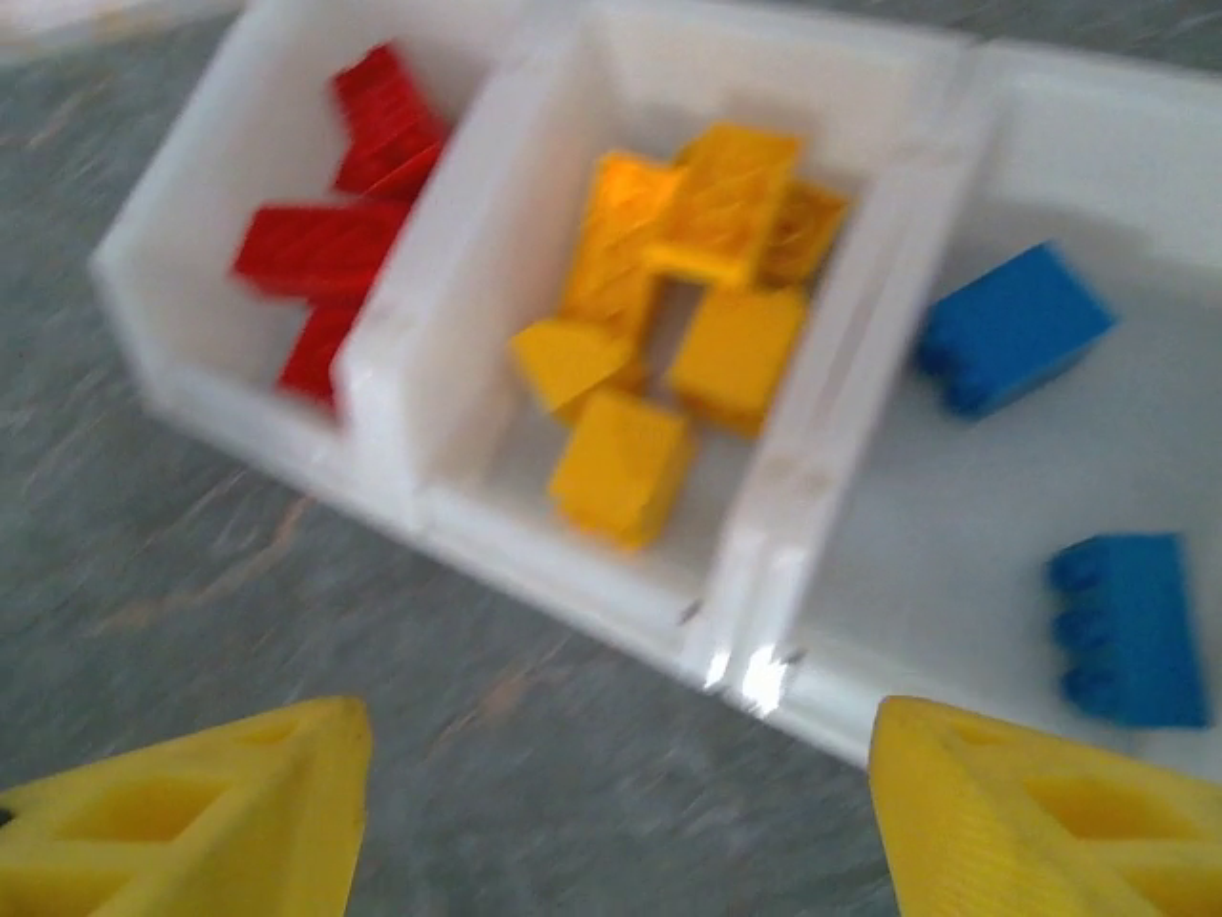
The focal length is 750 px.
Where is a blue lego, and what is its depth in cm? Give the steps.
Location: (1121, 629)
Endpoints: (1111, 535), (1140, 726)
Span in the image = sqrt((1140 - 1111)^2 + (726 - 535)^2) = 193 px
Physical span: about 4.7 cm
Distance from the camera = focal length * physical span / span in the image = 750 * 4.7 / 193 = 18.3 cm
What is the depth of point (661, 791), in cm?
23.6
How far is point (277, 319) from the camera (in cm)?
30.1
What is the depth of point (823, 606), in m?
0.235
